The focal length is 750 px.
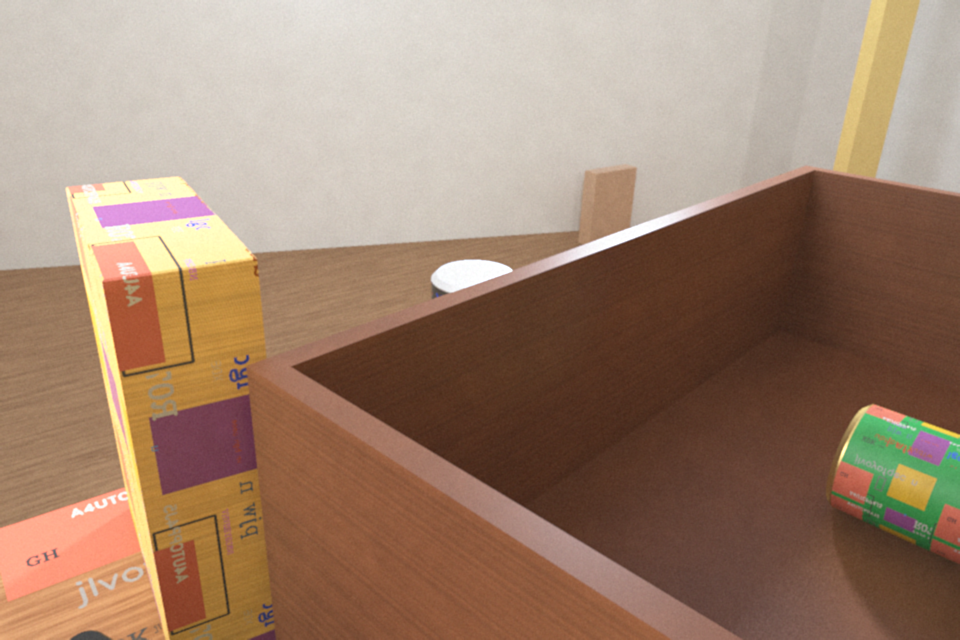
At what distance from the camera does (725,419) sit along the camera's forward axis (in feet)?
2.001

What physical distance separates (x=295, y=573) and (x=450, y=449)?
0.366 ft

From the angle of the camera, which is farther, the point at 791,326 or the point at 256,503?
the point at 791,326

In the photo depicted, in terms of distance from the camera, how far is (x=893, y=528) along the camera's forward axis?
0.464 m

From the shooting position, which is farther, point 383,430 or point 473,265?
point 473,265

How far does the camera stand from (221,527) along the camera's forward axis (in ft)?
1.157

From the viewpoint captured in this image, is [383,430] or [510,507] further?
[383,430]

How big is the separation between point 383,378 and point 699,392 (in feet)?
1.225

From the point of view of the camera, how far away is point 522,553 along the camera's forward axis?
0.224m

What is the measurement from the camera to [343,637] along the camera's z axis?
1.072ft

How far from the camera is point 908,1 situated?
261.6 cm

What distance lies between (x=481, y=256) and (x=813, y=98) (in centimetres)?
222.6

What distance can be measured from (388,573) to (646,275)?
312 mm

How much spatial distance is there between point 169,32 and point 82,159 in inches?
26.87

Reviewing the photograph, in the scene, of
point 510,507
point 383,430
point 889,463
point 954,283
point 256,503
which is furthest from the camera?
point 954,283

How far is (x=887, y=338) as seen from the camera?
700 millimetres

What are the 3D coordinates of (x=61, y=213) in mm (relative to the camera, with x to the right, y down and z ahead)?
(-1888, -480, 3382)

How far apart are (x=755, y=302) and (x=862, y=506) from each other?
0.865 feet

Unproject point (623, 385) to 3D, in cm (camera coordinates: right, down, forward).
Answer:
(10.6, 4.8, 55.2)

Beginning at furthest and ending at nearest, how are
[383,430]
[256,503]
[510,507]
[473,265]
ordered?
1. [473,265]
2. [256,503]
3. [383,430]
4. [510,507]

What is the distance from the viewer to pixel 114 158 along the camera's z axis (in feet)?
11.012

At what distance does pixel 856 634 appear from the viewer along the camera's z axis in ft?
1.345

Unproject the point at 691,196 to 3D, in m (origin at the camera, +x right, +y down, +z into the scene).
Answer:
(1.231, -0.719, 4.363)
